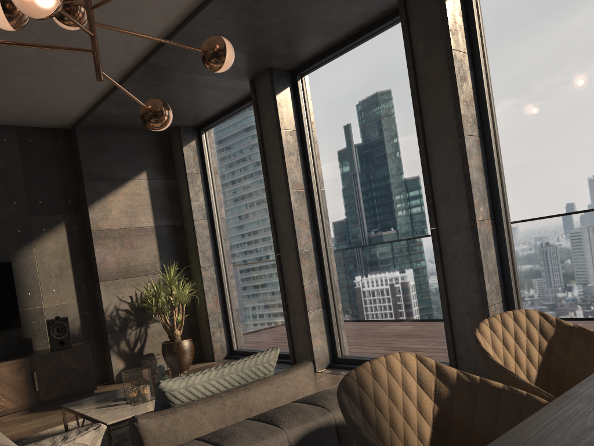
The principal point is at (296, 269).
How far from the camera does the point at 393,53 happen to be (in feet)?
14.0

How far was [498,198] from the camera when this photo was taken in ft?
12.1

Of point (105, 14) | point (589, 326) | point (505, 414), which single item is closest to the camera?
point (505, 414)

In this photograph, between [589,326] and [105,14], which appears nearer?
[589,326]

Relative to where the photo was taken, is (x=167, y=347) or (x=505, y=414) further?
(x=167, y=347)

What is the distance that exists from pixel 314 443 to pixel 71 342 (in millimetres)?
4466

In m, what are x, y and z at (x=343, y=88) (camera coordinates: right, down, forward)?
(0.42, -1.67, 4.72)

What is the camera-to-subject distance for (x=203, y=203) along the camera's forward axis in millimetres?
6567

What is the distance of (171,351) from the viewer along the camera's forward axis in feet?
19.6

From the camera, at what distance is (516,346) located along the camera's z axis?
5.61 feet

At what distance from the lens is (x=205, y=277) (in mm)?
6502

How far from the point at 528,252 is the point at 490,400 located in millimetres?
2583

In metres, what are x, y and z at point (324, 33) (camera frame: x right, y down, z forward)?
(0.24, -2.03, 4.41)

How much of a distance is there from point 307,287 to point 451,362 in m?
1.68

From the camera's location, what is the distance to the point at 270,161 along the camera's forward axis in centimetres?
522

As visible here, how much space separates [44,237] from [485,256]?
15.5ft

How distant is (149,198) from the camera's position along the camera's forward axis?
21.2ft

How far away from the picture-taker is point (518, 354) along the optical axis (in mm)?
1705

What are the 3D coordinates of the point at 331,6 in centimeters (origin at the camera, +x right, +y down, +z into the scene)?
(27, -202, 394)

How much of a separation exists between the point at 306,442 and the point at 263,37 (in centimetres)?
364

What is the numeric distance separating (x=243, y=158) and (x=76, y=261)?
2.30 m

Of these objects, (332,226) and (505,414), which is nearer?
(505,414)

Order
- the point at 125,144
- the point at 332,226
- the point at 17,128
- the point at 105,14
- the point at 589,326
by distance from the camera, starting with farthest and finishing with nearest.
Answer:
1. the point at 125,144
2. the point at 17,128
3. the point at 332,226
4. the point at 105,14
5. the point at 589,326
